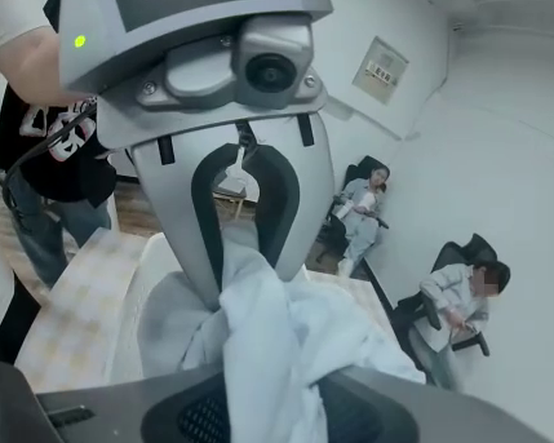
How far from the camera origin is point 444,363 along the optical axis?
63.2cm

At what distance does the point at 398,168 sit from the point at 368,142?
42.7cm

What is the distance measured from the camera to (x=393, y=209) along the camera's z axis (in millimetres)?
1881

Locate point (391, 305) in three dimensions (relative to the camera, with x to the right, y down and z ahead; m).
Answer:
(1.104, 0.769, 1.572)

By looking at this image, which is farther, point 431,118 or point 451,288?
point 431,118

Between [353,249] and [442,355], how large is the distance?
3.265ft

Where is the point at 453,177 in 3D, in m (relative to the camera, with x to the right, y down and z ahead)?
(1.466, -0.434, 1.311)

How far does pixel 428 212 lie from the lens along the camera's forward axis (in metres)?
1.489

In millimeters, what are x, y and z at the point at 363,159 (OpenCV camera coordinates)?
(923, -696, 2018)

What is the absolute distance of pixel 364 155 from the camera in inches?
79.71

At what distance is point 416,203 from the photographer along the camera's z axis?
1.624 meters

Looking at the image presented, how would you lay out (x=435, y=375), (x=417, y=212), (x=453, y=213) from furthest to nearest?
(x=417, y=212) > (x=453, y=213) > (x=435, y=375)

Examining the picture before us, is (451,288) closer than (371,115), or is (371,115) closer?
(451,288)

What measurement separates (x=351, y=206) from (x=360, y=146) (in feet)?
2.224

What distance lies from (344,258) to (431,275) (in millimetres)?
747

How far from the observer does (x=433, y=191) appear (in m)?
1.482

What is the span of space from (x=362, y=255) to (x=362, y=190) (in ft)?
2.428

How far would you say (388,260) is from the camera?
1.779 metres

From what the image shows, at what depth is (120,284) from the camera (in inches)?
15.01

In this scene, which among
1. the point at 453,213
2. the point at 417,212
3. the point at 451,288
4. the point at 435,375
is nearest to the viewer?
the point at 435,375

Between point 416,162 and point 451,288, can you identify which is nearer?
point 451,288

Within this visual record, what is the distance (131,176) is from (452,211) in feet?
10.167

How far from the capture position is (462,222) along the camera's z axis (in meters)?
1.165
